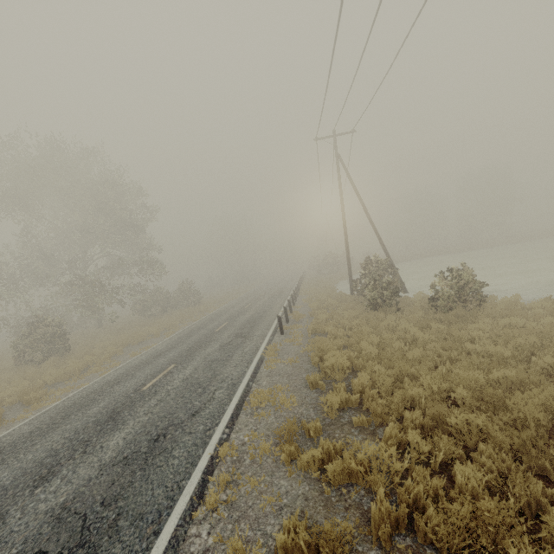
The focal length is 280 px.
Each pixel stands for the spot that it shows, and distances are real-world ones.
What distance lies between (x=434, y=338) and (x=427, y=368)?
9.04 ft

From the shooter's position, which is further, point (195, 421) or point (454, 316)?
point (454, 316)

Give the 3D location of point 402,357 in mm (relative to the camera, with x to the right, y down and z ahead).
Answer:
(3979, 2529, 8750)

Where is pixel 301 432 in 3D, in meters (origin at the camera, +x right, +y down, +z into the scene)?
(0.54, 3.40, 6.06)

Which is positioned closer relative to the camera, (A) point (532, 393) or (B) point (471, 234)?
(A) point (532, 393)

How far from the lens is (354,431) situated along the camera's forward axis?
5777 millimetres

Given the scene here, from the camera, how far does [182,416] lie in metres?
7.26

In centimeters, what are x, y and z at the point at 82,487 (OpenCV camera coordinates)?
(-365, 396, 520)

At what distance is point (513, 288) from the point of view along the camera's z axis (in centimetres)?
1619

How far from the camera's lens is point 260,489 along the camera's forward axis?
4727 mm

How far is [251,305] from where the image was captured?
25.2 meters

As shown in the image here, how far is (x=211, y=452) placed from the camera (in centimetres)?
572

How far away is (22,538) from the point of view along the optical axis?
430 centimetres

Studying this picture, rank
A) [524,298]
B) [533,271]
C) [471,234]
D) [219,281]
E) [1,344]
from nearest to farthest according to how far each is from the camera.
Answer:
[524,298] < [533,271] < [1,344] < [471,234] < [219,281]

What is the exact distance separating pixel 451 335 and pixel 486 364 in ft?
7.89

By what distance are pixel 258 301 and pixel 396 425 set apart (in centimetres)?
2175

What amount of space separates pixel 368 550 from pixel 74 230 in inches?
1370

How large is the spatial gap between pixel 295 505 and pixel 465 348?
7022 millimetres

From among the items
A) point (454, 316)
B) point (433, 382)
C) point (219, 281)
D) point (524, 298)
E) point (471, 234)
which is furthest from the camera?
point (219, 281)

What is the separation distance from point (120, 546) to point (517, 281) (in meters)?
23.0

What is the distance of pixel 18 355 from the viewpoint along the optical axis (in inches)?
675

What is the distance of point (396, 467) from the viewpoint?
4.14m

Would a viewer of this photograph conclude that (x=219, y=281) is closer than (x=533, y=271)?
No
